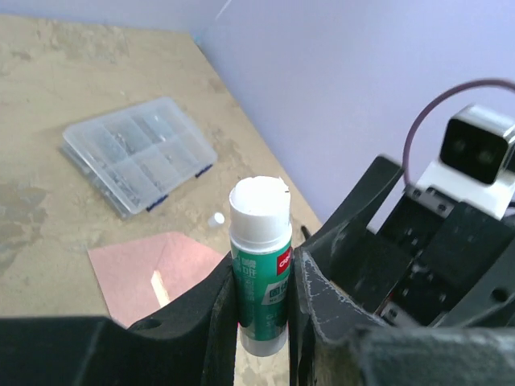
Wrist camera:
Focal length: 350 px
i wonder if the glue stick at pixel column 259, row 195 is wider than 40 millimeters
Return JSON.
Answer: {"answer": false}
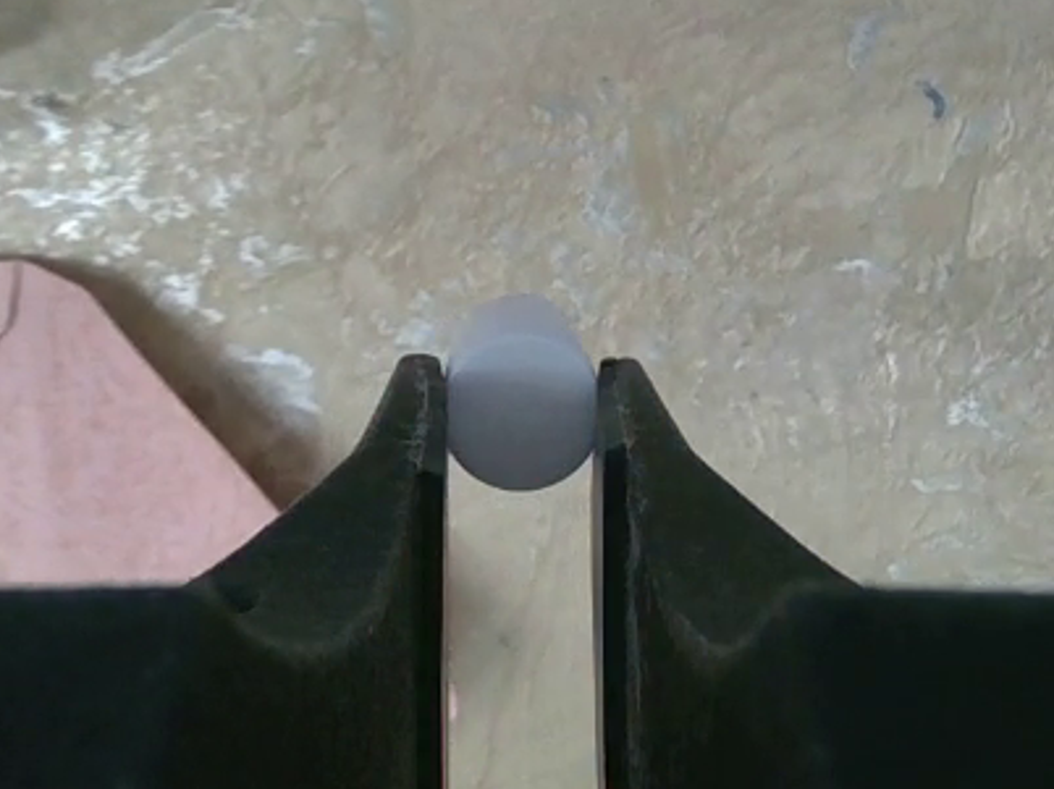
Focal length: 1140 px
i wonder if the small white cap at pixel column 523, row 376 is wider than 39 millimeters
Return JSON.
Answer: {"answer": false}
